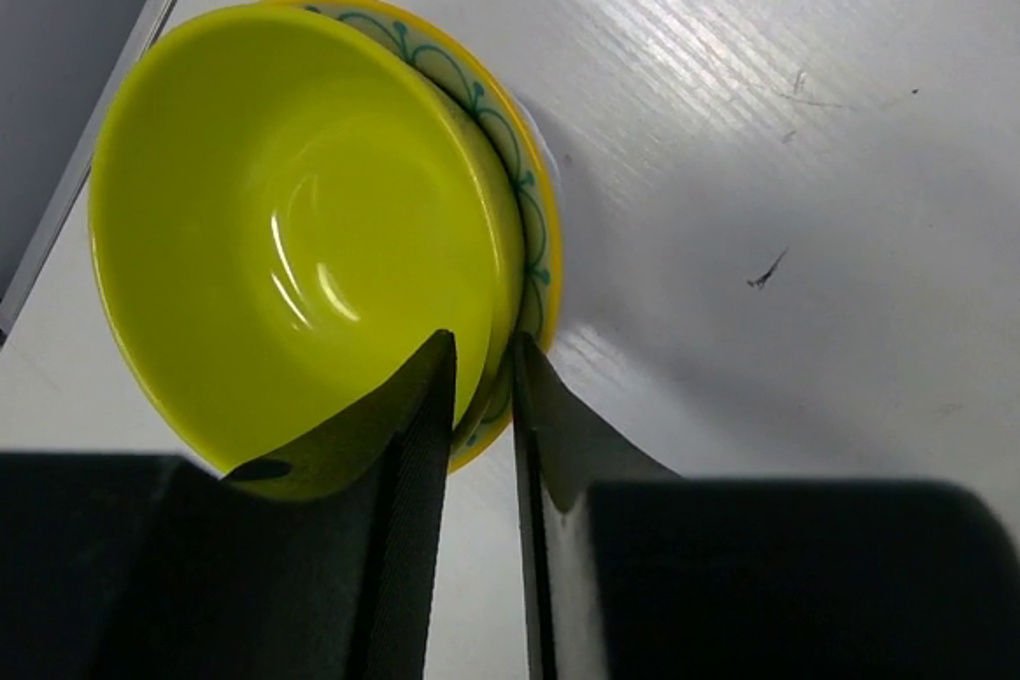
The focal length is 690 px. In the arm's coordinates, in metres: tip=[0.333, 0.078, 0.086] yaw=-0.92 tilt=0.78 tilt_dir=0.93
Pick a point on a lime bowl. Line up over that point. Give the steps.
Lime bowl: at (284, 225)
Where the gripper would land: (481, 345)
Error right in the image ≈ -0.068 m
Error up in the image ≈ 0.021 m
Image right, in the arm's axes = (cos(yaw), sin(yaw)) = (cos(-0.92), sin(-0.92)) = (0.606, -0.796)
Image up, in the arm's axes = (-sin(yaw), cos(yaw)) = (0.796, 0.606)
Move = error right × image right + error up × image up = -0.068 × (0.606, -0.796) + 0.021 × (0.796, 0.606) = (-0.024, 0.067) m
Goal = tip + move = (0.333, 0.078) + (-0.024, 0.067) = (0.309, 0.145) m
Length of the move = √((-0.024)² + 0.067²) = 0.071 m
Lined up before the move (within 0.02 m)? 0.071 ≥ 0.02, so no
